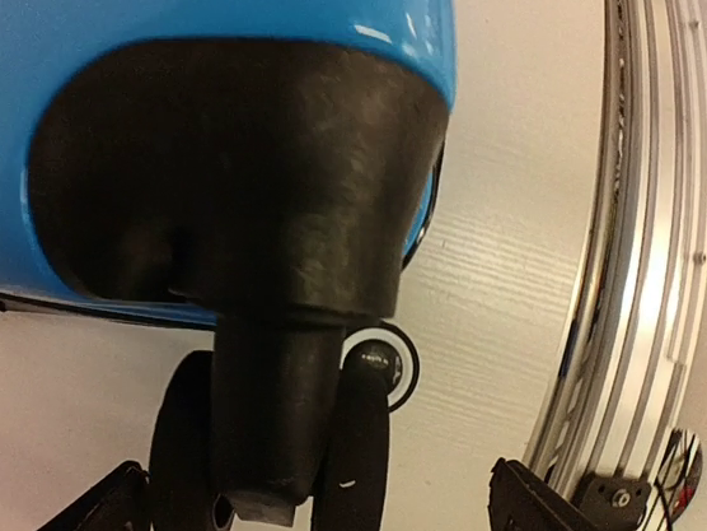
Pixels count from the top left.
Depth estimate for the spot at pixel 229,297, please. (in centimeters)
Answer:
It's 5.8 centimeters away.
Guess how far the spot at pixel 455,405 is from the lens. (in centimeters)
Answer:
Approximately 27.9 centimeters.
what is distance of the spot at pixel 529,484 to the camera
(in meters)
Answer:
0.079 meters or so.
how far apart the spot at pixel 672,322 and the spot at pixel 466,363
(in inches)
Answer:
6.9 inches
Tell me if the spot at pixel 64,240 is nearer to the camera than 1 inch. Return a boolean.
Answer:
False
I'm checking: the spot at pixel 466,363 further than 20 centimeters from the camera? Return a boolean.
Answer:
True
